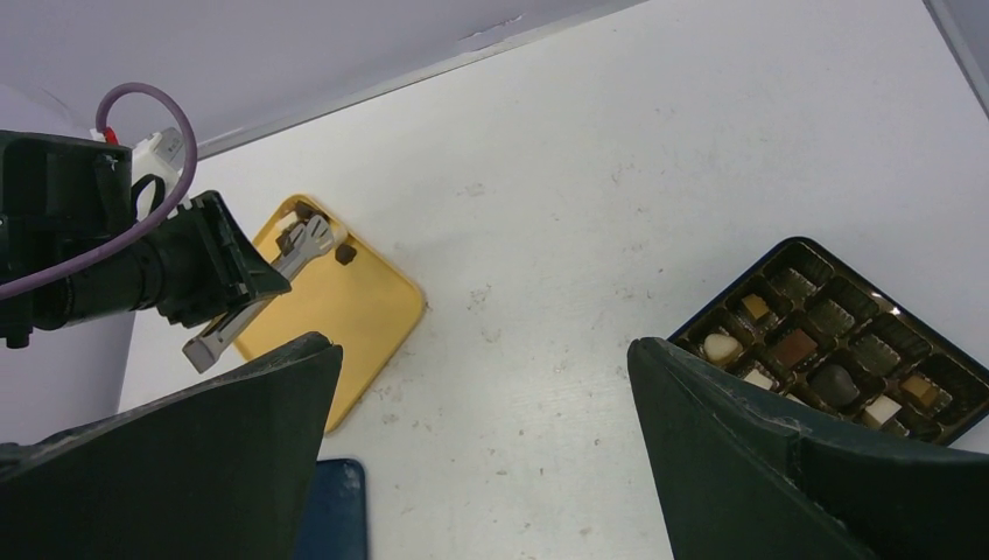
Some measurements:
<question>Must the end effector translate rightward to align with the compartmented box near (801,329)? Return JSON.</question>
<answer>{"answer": true}</answer>
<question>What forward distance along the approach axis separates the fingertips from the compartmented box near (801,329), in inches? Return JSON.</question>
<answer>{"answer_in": 6.6}</answer>
